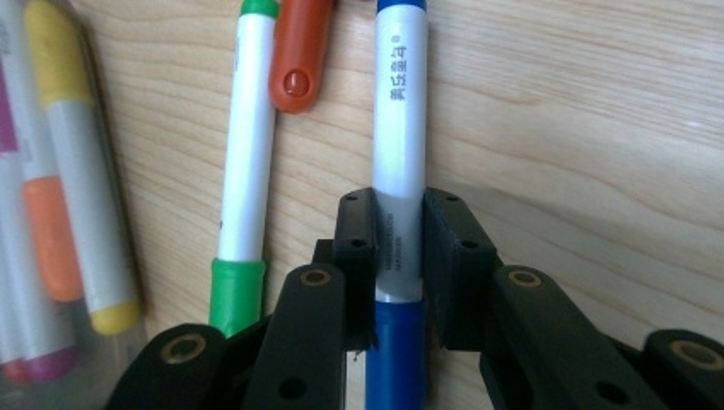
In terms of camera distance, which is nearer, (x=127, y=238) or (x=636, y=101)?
(x=636, y=101)

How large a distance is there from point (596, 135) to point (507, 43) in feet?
0.12

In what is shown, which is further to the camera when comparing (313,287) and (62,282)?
(62,282)

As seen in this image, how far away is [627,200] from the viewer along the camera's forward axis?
99 mm

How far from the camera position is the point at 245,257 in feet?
0.39

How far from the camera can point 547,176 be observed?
0.10 meters

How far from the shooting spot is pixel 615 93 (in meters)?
0.10

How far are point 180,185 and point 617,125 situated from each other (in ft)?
0.49

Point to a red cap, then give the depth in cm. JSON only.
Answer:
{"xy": [299, 52], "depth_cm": 11.4}

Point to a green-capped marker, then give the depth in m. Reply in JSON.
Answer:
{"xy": [246, 154], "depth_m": 0.120}

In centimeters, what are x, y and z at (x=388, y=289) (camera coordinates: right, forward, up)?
(0.7, 9.1, -2.1)

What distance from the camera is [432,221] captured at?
3.35 inches

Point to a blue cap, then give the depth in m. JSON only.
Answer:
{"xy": [397, 354], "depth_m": 0.088}

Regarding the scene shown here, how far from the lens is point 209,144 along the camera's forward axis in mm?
141

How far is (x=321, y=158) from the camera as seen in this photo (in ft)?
0.42

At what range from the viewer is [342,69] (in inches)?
4.95

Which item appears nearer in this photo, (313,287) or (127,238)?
(313,287)

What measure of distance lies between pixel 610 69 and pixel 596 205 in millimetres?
38

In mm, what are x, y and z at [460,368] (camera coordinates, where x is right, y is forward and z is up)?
(30, 111, -49)

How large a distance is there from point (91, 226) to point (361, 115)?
0.356 feet
